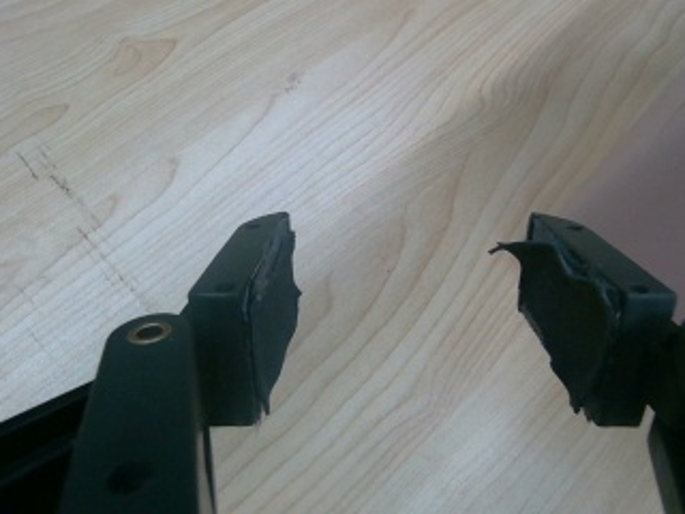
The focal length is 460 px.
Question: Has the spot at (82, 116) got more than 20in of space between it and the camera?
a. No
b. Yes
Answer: a. No

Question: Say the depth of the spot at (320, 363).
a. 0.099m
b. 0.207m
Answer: b. 0.207m

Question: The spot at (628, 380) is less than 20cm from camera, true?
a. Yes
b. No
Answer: a. Yes

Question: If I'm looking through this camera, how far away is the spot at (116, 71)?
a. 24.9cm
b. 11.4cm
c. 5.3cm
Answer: a. 24.9cm

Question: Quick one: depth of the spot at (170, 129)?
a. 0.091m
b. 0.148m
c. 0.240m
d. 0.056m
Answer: c. 0.240m

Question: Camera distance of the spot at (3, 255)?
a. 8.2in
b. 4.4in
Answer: a. 8.2in

